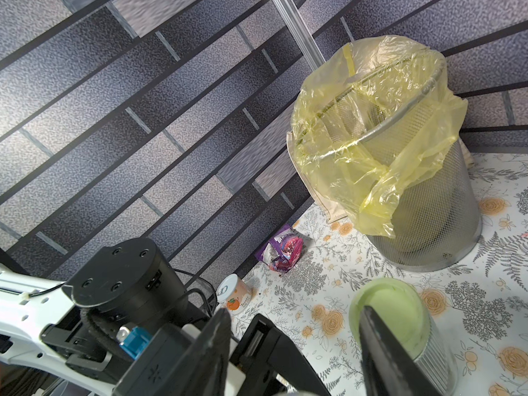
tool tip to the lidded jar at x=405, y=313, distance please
About 205mm straight-line.

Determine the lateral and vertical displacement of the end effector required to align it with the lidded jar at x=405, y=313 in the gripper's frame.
Go 116mm right and 133mm down.

